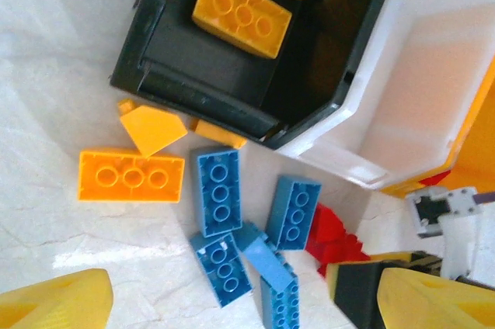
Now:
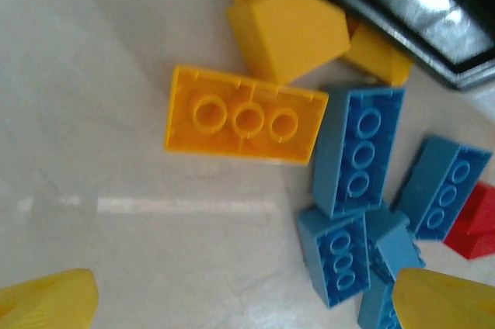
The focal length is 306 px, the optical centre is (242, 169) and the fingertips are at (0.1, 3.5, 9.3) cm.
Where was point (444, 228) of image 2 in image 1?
[302, 240]
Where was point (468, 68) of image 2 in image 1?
[271, 135]
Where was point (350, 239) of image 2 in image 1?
[226, 252]
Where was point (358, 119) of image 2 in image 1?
[210, 170]
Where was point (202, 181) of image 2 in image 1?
[114, 219]
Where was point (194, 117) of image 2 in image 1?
[96, 178]
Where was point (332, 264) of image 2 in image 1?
[216, 272]
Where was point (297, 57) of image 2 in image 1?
[152, 141]
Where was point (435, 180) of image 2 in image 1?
[284, 206]
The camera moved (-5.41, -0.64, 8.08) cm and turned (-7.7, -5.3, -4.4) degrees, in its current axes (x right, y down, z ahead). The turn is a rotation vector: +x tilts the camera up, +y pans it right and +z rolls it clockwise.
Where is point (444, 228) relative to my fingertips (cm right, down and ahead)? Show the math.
Match in image 1: (302, 240)
Lens distortion: small
Without the rotation = (302, 240) rotated by (7.7, 5.3, 4.4) degrees = (326, 204)
Parallax in x = 326 - 444 = -118 px
Pixels from centre = 326 - 242 = 84 px
Depth = (focal length × move right - pixels from centre × move ahead) / parallax = (306 × (-5.41) - 84 × 8.08) / (-118) = (-1655.46 - 678.72) / (-118) = -2334.18 / (-118) = 19.8 cm
Right of the camera ≈ 13.2 cm
Down from the camera ≈ 3.9 cm
Offset = (right, down, depth) - fingertips = (13.2, 3.9, 19.8) - (0.1, 3.5, 9.3) = (13.1, 0.4, 10.5) cm
Between the fingers? no
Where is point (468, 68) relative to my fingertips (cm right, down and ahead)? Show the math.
Match in image 1: (271, 135)
Lens distortion: small
Without the rotation = (271, 135) rotated by (7.7, 5.3, 4.4) degrees = (305, 95)
Parallax in x = 305 - 468 = -163 px
Pixels from centre = 305 - 242 = 63 px
Depth = (focal length × move right - pixels from centre × move ahead) / parallax = (306 × (-5.41) - 63 × 8.08) / (-163) = (-1655.46 - 509.04) / (-163) = -2164.5 / (-163) = 13.3 cm
Right of the camera = (x - centre x) × depth / focal length = (468 - 242) × 13.3 / 306 = 9.8 cm
Down from the camera = (y - centre y) × depth / focal length = (68 - 169) × 13.3 / 306 = -4.4 cm
Offset = (right, down, depth) - fingertips = (9.8, -4.4, 13.3) - (0.1, 3.5, 9.3) = (9.7, -7.9, 4.0) cm
Between the fingers? no
